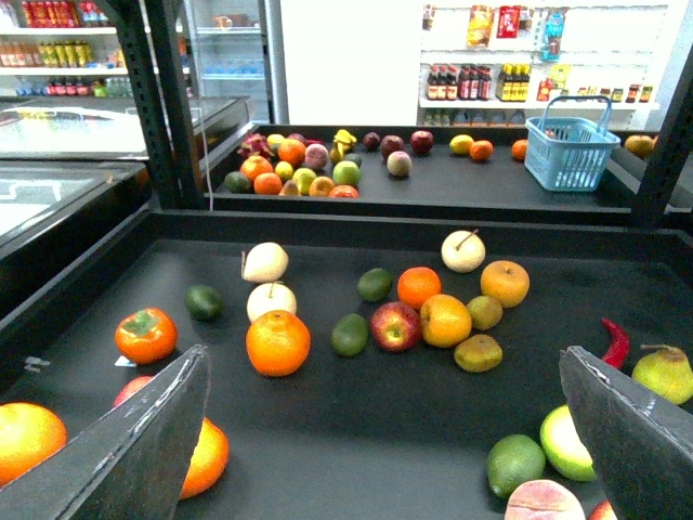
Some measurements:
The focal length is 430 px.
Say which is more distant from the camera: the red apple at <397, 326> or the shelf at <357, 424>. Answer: the red apple
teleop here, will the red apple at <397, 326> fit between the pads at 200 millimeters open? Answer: Yes.
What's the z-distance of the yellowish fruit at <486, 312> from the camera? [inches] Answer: 30 inches.
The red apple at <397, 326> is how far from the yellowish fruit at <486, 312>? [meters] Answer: Roughly 0.17 meters in a straight line.
